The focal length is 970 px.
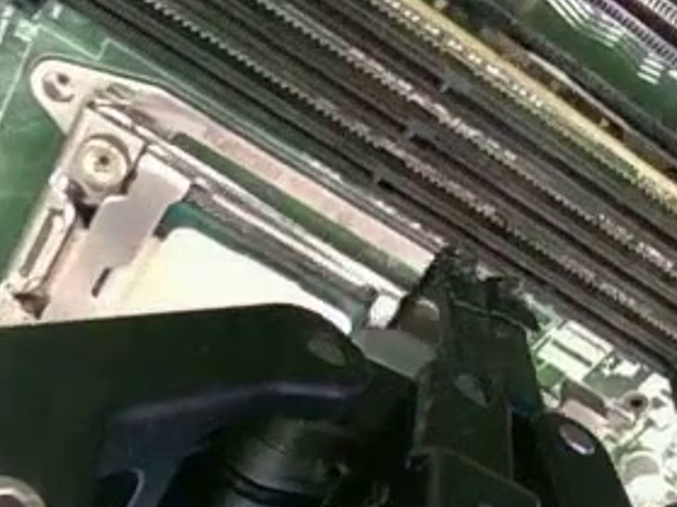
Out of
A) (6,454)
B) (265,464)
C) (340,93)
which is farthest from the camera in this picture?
(340,93)

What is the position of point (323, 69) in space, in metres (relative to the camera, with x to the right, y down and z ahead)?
(-0.002, -0.029, 0.161)

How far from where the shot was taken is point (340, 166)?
16.9 centimetres

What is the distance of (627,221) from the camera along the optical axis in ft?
0.547

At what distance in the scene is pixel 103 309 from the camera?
7.42 inches

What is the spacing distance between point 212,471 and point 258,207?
0.079 meters

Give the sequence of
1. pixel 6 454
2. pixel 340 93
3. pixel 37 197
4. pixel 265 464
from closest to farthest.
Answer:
pixel 6 454
pixel 265 464
pixel 340 93
pixel 37 197

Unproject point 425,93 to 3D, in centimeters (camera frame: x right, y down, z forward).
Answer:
(1.4, -2.6, 16.0)

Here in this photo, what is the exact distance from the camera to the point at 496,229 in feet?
0.571

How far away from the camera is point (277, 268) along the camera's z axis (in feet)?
0.588

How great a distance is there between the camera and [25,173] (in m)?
0.183

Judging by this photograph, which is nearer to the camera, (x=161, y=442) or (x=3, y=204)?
(x=161, y=442)

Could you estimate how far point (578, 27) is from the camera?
0.511 feet

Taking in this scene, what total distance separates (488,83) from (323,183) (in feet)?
0.113

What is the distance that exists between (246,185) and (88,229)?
31 millimetres

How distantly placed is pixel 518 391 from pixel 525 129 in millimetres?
52

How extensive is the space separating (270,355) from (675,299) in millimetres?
98

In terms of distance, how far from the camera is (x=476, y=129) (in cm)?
16.3

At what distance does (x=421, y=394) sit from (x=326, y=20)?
0.069 m

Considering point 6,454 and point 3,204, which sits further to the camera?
point 3,204

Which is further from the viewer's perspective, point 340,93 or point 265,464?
point 340,93

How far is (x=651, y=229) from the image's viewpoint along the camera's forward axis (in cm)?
16.8

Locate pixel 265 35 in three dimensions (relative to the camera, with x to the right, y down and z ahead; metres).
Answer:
(-0.011, -0.034, 0.160)
